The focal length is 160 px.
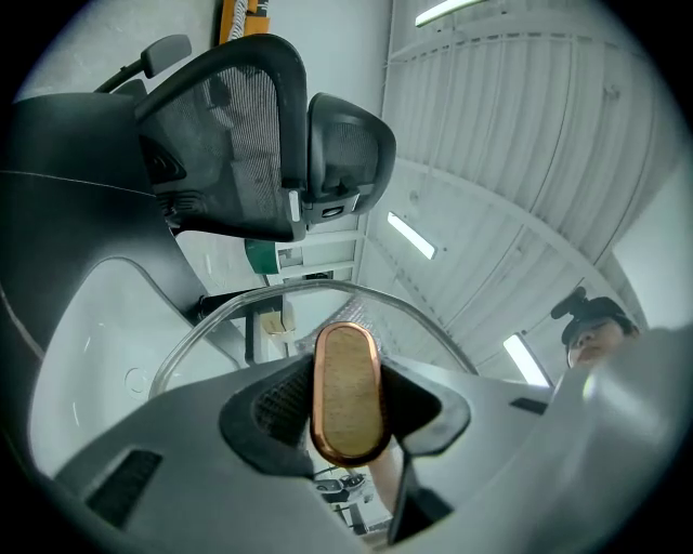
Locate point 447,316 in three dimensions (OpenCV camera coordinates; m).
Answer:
(1.499, 0.604, 2.166)

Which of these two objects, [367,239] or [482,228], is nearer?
[482,228]

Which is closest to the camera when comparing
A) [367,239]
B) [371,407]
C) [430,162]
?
[371,407]

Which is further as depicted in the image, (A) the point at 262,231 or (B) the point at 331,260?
(B) the point at 331,260

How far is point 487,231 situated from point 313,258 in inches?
147.50

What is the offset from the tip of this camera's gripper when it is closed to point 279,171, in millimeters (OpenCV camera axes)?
(-123, -234, 132)

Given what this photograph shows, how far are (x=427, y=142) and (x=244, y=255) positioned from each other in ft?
11.51

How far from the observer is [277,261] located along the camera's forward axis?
317.4cm

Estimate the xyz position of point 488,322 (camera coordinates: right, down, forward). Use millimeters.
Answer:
(1671, 555, 1525)

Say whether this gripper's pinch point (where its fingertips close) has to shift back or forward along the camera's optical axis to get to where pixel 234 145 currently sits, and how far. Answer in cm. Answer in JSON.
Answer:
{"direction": "forward", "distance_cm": 8.0}

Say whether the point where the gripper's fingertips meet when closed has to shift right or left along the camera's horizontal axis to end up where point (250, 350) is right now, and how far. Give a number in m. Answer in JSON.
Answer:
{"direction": "left", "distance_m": 0.166}

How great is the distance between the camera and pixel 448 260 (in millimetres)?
2017

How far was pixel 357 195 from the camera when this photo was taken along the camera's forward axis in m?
0.31

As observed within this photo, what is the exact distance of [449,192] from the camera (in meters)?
1.74

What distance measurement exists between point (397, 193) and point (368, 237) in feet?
4.73

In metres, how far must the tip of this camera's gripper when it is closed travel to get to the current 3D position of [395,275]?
3.19

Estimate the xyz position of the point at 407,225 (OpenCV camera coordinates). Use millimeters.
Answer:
(894, -743, 2260)

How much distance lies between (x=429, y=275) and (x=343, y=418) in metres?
2.71

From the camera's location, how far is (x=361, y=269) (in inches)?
191.89

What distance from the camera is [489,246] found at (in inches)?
55.77

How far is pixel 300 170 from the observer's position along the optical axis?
0.773ft

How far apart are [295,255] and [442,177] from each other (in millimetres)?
3532

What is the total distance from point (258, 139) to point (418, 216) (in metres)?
2.66

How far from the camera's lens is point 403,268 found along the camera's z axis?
3.09m

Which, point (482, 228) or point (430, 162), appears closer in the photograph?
point (482, 228)

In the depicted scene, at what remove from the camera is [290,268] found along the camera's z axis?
4218 millimetres

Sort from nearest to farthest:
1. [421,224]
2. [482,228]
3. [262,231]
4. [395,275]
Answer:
1. [262,231]
2. [482,228]
3. [421,224]
4. [395,275]
